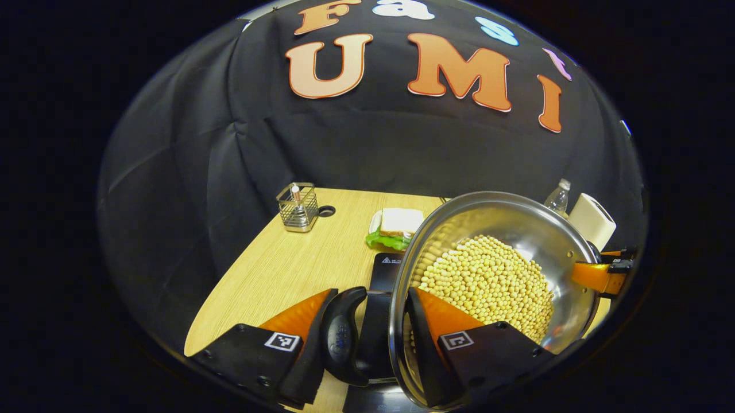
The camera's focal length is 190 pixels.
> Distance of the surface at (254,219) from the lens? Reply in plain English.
Its depth is about 26.7 in.
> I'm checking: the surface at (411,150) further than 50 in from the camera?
no
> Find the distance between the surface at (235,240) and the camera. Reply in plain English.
The depth is 23.1 in.
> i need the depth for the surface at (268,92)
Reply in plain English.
The depth is 18.8 in.
